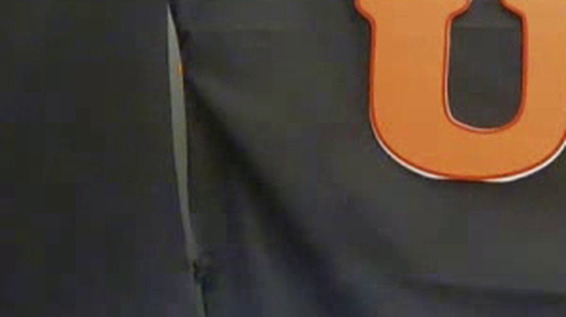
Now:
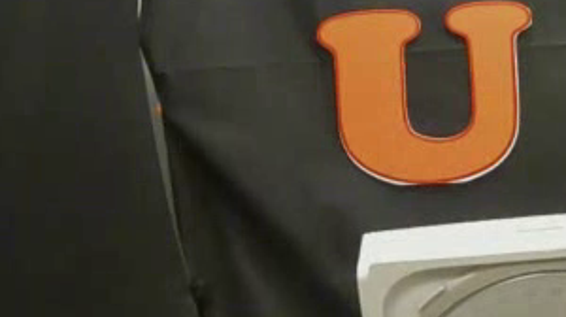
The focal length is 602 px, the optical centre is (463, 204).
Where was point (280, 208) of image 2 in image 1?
[295, 188]
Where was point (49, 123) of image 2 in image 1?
[53, 77]
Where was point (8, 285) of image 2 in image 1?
out of view
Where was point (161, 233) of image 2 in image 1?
[167, 205]
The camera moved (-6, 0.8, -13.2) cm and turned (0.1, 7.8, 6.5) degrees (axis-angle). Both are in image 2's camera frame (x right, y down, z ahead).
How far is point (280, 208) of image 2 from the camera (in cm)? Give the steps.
Match in image 1: (295, 188)
Lens distortion: too large to triangulate
Estimated depth ≈ 93.3 cm
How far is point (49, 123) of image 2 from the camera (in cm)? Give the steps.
Match in image 1: (53, 77)
Lens distortion: too large to triangulate
Estimated depth ≈ 69.9 cm
